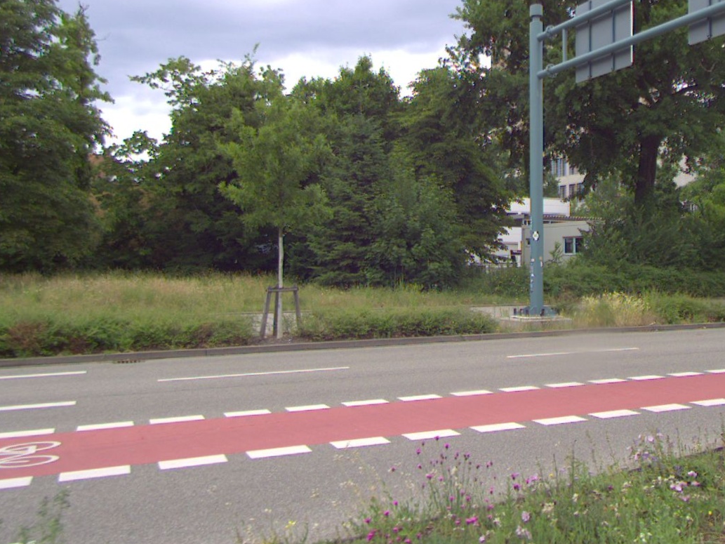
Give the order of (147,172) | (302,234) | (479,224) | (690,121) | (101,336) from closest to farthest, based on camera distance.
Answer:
(101,336) < (690,121) < (147,172) < (302,234) < (479,224)

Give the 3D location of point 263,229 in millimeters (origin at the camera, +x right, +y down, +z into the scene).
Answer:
(-5147, -2130, 36719)

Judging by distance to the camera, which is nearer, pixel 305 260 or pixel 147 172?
pixel 305 260

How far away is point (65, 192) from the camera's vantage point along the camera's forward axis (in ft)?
78.9

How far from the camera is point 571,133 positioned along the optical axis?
29532 millimetres

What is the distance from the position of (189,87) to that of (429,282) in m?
13.4

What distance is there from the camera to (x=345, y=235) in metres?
27.0

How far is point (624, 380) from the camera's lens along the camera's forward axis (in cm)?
872

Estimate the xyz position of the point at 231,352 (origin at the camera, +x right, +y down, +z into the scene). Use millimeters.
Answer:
(-2374, 1405, 12835)

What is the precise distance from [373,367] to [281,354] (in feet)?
7.84

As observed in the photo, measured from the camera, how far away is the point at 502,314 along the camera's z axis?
56.3 ft

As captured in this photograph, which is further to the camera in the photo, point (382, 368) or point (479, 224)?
point (479, 224)

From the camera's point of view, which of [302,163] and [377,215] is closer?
[302,163]

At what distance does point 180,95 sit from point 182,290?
412 inches

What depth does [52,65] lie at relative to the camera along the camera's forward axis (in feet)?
81.5

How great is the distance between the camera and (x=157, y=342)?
13.6m

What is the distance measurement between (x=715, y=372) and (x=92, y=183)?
86.1 feet

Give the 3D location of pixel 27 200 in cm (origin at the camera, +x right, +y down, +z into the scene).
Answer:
(-1055, -219, 2247)

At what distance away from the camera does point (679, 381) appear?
28.0 feet

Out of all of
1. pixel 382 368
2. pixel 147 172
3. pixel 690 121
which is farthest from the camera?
pixel 147 172

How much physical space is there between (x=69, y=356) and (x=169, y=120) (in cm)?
1868

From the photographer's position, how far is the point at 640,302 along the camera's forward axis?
59.5ft

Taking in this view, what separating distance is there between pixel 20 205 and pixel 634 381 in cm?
2020
